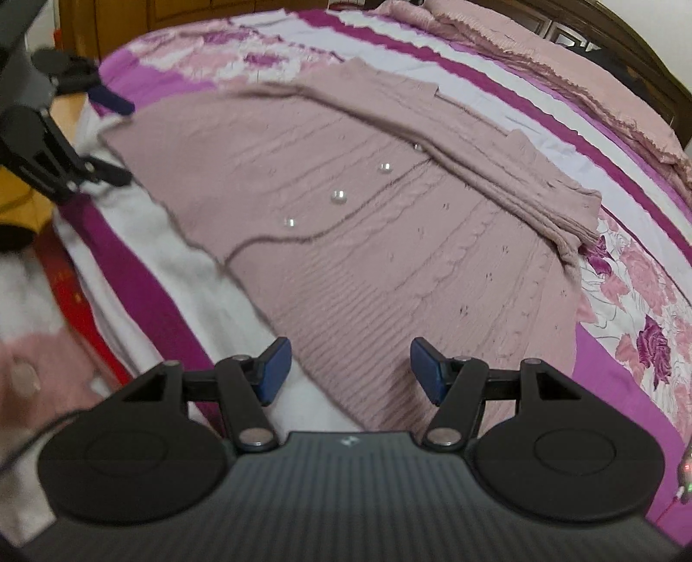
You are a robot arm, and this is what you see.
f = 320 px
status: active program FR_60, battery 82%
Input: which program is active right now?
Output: FR_60
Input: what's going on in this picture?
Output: a pink knit garment is laid out partly folded on a bed, with a robot gripper in front of it and part of another robot arm off to the left.
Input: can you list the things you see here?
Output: a pink knit garment with buttons, striped and floral bedding, a ruffled pink pillow or cover, a wooden headboard, and black robot grippers with blue tips.
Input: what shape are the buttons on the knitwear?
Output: they're small and round.
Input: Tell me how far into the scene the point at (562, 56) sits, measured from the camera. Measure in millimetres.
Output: Seen from the camera, the point at (562, 56) lies at a depth of 1006 mm.
